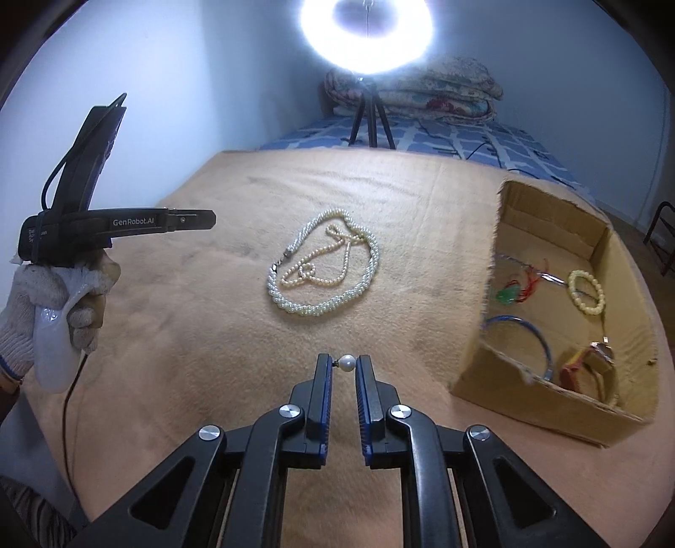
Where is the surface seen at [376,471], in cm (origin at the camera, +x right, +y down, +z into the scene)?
(2.2, 10.8, 13.0)

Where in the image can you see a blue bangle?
[521,341]

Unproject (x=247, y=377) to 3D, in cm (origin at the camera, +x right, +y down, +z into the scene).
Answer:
(-7.0, 6.3, 18.2)

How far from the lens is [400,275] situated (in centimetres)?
24.1

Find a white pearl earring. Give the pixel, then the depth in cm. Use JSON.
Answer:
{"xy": [347, 363], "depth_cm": 12.6}

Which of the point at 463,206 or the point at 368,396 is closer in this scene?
the point at 368,396

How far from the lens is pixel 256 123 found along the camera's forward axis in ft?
2.217

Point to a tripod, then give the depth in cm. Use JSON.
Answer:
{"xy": [371, 114], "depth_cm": 46.8}

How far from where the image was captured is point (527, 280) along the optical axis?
21.1 centimetres

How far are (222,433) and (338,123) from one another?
1.048 m

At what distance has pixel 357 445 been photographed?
0.471ft

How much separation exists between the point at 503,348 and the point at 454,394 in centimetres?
5.5

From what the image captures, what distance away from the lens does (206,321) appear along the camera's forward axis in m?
0.223

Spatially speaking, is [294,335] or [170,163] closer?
[294,335]

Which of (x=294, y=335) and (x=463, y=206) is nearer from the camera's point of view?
(x=294, y=335)

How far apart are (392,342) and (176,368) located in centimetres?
18.6

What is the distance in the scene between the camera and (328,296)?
22.9 cm

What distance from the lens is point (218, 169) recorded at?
0.523 meters

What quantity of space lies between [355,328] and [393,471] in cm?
11.2

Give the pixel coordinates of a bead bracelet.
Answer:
(586, 291)

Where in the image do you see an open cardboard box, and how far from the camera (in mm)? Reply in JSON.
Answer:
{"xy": [477, 358], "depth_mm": 120}

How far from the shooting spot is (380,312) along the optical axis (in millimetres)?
212
